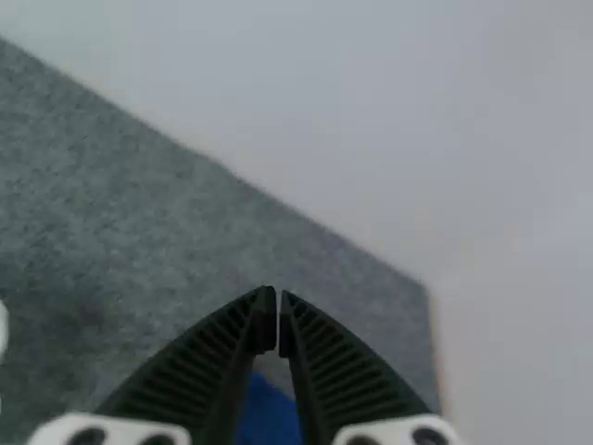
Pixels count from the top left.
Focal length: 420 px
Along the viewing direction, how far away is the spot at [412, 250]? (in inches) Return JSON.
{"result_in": 25.0}
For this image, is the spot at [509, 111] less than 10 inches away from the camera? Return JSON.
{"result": false}
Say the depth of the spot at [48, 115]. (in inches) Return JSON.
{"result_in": 17.0}
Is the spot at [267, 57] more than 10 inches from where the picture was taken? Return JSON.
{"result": true}
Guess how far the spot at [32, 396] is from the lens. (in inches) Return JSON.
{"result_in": 11.9}
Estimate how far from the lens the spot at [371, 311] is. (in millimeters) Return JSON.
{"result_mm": 592}
